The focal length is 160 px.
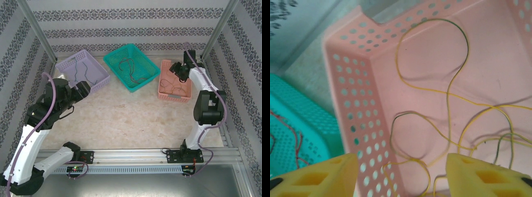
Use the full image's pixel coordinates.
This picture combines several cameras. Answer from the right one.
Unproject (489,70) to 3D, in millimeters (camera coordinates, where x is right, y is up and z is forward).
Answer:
(103, 34, 185)

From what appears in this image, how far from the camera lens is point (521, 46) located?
171 mm

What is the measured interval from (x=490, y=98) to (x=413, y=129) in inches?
4.10

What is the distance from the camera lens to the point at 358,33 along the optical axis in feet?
0.62

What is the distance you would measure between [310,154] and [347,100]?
200mm

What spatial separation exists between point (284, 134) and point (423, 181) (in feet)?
1.04

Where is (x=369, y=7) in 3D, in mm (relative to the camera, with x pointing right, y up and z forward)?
(-51, 149, 257)

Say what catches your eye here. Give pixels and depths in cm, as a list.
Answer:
- pink basket (352, 94): 20.1 cm

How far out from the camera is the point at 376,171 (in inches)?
7.52

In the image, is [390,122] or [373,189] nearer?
[373,189]

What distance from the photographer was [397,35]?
0.22 metres

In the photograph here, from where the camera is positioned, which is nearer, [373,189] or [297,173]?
[297,173]

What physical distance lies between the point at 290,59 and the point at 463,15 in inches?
15.03

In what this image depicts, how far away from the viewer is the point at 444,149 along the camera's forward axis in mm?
207

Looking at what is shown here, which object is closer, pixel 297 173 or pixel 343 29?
pixel 297 173

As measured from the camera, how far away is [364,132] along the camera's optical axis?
0.648ft

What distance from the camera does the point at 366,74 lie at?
23.8 centimetres

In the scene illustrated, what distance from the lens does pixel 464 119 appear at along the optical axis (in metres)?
0.20
